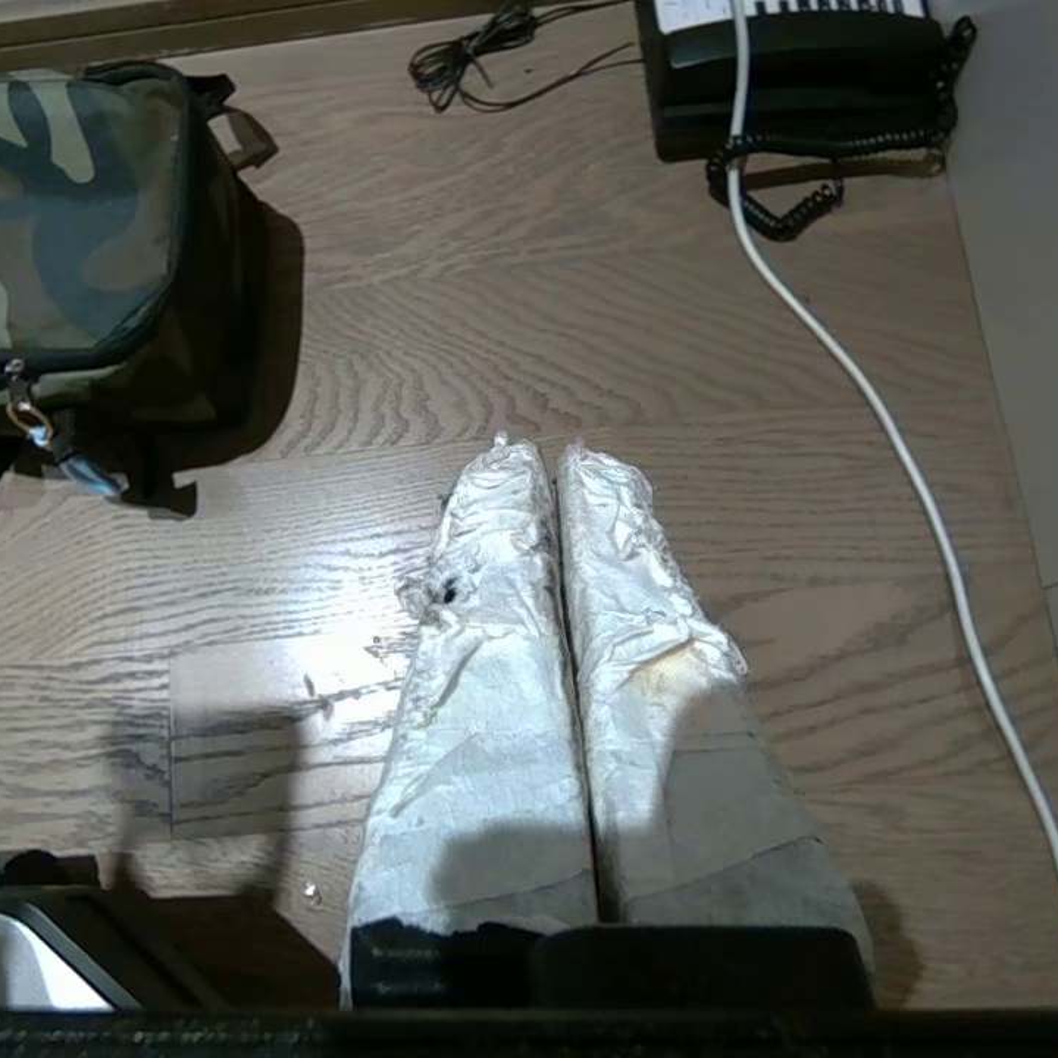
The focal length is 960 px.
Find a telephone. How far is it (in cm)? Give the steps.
Pixel: (858, 60)
Opposite edges: (653, 120), (955, 120)
Apparent size = 955 - 653 = 302 px
True size ≈ 21.4 cm
Distance from the camera = focal length * true size / apparent size = 960 * 21.4 / 302 = 68.0 cm
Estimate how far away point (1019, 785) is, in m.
0.607
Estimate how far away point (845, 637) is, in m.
0.635
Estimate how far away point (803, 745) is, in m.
0.622
